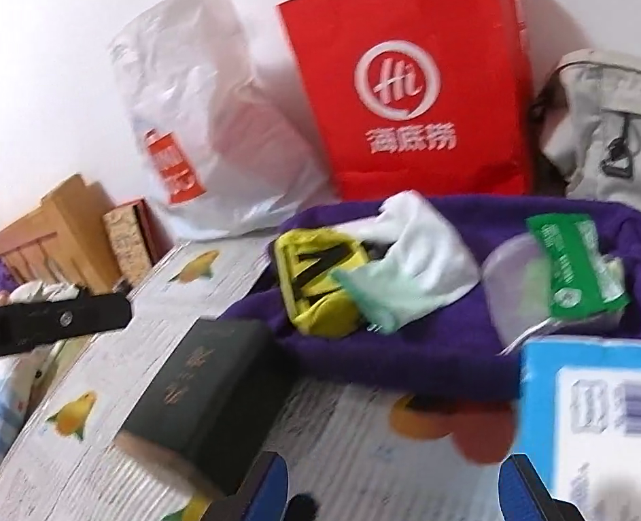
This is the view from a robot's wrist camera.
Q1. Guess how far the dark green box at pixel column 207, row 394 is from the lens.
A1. 24.6 cm or so.

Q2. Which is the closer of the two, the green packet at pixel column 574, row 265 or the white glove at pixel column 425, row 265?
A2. The green packet is nearer.

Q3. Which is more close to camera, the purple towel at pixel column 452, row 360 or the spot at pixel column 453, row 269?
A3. The purple towel at pixel column 452, row 360, by the look of it.

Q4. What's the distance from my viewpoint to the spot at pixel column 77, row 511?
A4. 27.4 cm from the camera.

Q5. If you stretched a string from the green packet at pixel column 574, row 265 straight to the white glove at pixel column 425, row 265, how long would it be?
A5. Somewhere around 11.9 cm.

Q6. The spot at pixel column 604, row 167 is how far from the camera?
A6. 32.2 cm from the camera.

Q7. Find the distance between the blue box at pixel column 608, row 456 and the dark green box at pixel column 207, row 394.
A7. Close to 22.5 cm.

